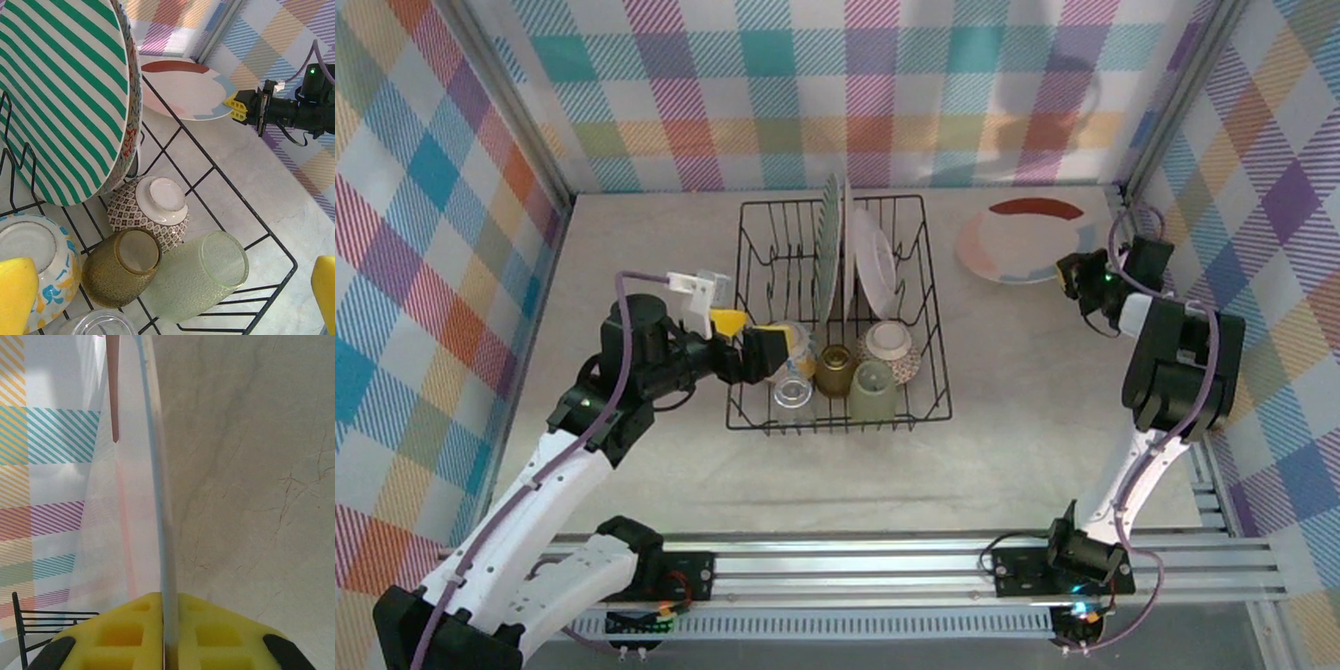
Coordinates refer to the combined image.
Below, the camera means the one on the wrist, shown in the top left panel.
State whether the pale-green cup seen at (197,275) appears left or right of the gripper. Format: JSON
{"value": "right"}

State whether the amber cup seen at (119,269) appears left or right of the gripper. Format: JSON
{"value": "left"}

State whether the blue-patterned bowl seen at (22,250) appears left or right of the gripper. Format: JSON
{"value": "left"}

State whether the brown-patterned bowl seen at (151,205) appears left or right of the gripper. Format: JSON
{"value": "left"}

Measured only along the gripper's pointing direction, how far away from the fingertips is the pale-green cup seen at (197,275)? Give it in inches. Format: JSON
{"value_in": 4.5}

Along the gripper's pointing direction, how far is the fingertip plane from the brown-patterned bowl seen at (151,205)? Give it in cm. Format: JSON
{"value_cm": 21.3}

